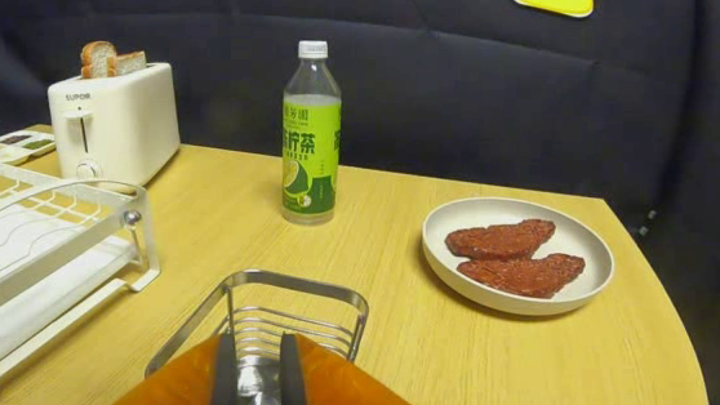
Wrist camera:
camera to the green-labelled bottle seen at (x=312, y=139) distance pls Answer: 0.393 metres or so.
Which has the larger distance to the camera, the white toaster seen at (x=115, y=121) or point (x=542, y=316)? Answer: The white toaster seen at (x=115, y=121) is the farther one.
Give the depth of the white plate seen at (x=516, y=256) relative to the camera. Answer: Approximately 0.379 metres.
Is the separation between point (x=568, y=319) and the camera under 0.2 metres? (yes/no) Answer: no
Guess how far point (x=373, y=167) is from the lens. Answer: It's roughly 0.696 metres from the lens.
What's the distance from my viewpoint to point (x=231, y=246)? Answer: Maybe 0.381 metres.
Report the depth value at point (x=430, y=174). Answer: Looks like 0.696 metres.
